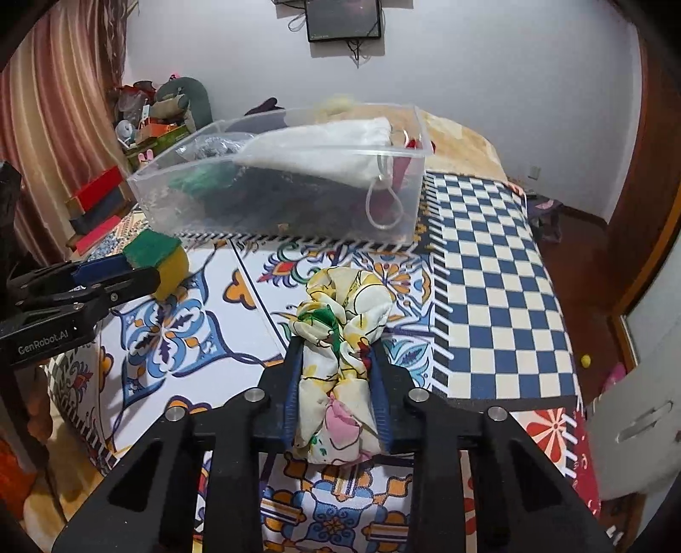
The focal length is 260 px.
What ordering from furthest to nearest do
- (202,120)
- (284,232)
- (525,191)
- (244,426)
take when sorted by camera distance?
(202,120) → (525,191) → (284,232) → (244,426)

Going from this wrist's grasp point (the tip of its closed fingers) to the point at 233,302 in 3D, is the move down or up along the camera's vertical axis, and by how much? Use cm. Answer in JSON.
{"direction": "up", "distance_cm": 2.3}

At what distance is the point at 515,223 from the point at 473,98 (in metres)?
1.482

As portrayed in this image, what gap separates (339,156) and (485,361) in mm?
142

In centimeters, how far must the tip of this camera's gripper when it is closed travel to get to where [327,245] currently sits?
9.1

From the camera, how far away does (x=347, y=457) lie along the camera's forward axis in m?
0.082

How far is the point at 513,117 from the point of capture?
1.059 meters

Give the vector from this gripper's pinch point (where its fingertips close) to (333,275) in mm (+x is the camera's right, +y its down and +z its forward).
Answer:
(-1, -40, 2)

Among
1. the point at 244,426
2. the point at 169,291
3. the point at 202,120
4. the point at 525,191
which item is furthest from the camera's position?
the point at 202,120

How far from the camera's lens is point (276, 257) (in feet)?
0.624

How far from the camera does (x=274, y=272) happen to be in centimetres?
18.1

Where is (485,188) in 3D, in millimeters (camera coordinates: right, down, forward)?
(165, -101, 235)

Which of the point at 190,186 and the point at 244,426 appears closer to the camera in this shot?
the point at 244,426

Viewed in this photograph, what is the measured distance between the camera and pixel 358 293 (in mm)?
122

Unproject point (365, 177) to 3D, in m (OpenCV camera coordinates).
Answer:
(0.020, -0.063, 0.149)

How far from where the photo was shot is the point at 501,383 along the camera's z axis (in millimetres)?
110

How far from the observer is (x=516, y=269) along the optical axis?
0.159 m

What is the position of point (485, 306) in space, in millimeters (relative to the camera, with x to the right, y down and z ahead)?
(95, 15, 143)

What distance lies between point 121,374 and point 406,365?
18.7 cm

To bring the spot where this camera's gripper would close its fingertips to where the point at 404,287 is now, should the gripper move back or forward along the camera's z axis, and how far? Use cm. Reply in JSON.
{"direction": "forward", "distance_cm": 3.3}

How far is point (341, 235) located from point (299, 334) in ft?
0.330

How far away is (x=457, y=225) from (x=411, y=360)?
12.8cm

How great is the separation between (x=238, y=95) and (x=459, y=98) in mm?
1370

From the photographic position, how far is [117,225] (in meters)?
0.298

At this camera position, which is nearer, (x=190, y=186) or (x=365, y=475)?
(x=365, y=475)

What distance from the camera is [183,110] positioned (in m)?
1.257

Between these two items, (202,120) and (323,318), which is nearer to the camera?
(323,318)
